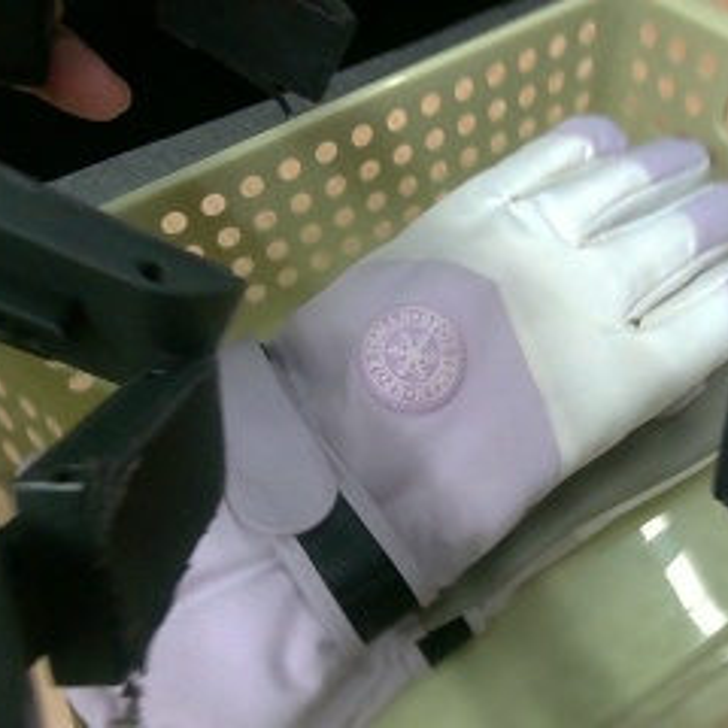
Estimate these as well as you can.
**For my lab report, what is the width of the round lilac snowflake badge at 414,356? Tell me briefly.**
2.8 centimetres wide.

